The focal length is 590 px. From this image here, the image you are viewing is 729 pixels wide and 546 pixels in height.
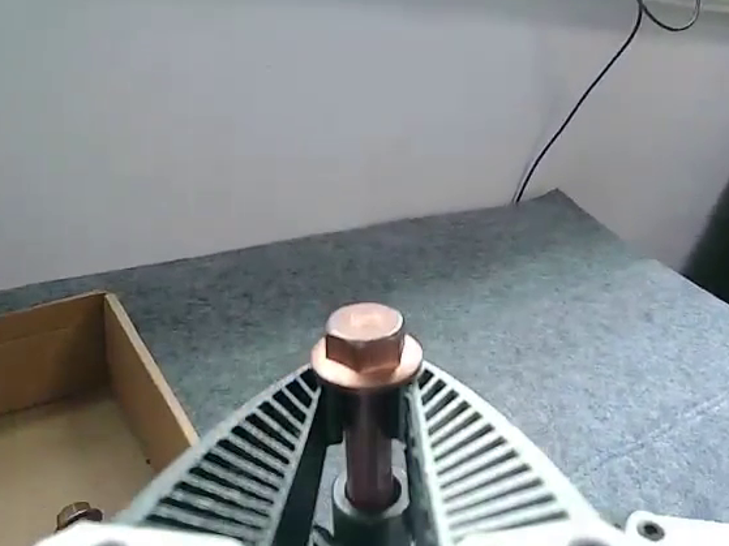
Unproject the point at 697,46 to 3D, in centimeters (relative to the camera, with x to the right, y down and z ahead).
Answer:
(36.9, -25.2, 65.4)

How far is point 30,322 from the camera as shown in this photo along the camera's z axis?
293mm

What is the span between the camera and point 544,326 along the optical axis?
1.495ft

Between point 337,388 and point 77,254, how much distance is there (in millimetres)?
367

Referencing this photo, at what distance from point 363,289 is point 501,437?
1.172 feet

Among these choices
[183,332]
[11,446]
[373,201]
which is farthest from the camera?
[373,201]

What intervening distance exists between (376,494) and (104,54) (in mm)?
333

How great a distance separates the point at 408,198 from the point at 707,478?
1.063 feet

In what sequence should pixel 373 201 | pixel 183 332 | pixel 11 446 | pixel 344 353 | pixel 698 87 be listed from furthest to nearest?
pixel 698 87, pixel 373 201, pixel 183 332, pixel 11 446, pixel 344 353

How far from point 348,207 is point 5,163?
26.0 cm

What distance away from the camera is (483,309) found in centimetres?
45.8

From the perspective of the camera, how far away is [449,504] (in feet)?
0.275

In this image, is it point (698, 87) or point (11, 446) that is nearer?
point (11, 446)

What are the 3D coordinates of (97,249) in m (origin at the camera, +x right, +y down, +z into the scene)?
(-0.190, -0.017, 0.424)

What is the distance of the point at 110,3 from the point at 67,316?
18.1cm

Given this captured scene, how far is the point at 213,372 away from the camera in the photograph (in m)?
0.358

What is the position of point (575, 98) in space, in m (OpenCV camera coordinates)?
(0.216, -0.178, 0.603)

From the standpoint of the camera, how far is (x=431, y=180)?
0.560 metres

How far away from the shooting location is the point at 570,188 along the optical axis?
68.0cm

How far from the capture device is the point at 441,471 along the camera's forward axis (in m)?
0.090

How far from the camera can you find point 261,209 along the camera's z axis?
1.571ft

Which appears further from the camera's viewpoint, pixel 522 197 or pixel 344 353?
pixel 522 197

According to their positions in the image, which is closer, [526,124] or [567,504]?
[567,504]
